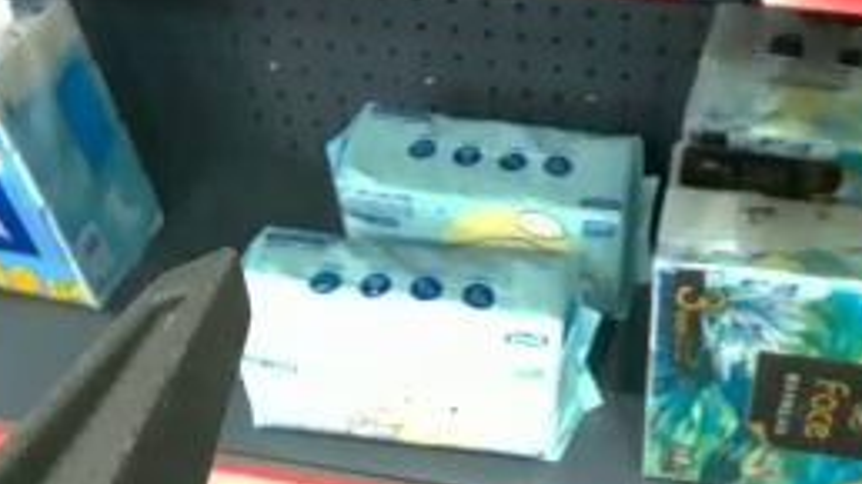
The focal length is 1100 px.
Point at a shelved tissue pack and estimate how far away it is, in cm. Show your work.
Location: (415, 345)
Opposite edges: (411, 442), (430, 246)
Span in the image = sqrt((430 - 411)**2 + (442 - 246)**2) = 197 px
True span ~ 11.7 cm
Distance = focal length * true span / span in the image = 1100 * 11.7 / 197 = 65.3 cm
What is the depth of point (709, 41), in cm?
63.6
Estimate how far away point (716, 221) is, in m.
0.531
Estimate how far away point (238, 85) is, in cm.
80.9
